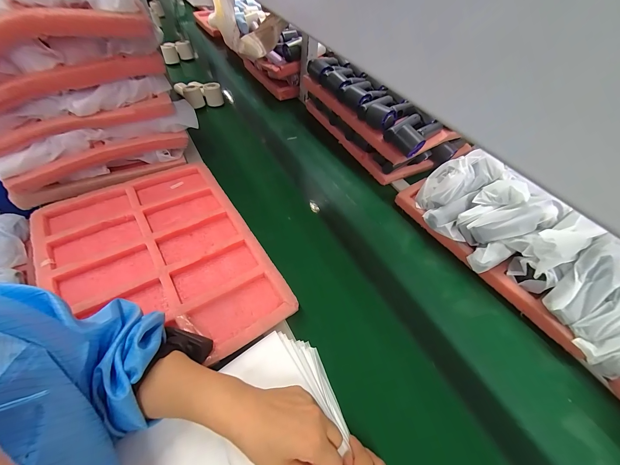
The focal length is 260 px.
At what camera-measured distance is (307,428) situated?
0.27 meters

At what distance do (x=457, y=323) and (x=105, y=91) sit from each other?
903 mm

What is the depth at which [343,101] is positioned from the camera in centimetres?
71.6

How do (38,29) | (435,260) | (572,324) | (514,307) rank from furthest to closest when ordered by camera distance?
(435,260) → (514,307) → (572,324) → (38,29)

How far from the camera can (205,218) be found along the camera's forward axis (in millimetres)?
525

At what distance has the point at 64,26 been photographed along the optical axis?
1.316 feet

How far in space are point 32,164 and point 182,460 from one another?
0.57m

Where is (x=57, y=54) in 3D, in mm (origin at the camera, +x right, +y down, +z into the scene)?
(-417, -294, 436)

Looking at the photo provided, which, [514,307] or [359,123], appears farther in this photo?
[359,123]

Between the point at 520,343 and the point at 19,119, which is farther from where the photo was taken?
the point at 520,343

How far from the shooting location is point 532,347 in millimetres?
507

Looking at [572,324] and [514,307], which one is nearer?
[572,324]

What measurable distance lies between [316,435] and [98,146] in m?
0.64

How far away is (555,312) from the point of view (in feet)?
1.46

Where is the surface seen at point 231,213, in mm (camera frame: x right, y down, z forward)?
(-164, -39, 548)

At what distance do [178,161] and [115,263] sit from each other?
28.0 cm

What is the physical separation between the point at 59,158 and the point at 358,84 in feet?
2.33

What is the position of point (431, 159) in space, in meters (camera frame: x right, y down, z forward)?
(0.327, -0.196, 0.712)

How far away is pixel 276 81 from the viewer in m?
0.99

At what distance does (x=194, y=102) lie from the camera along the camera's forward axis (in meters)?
0.83

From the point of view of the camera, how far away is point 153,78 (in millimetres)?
534

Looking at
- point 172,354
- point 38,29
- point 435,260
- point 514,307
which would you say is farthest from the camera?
point 435,260

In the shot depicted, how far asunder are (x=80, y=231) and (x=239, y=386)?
43.2 centimetres
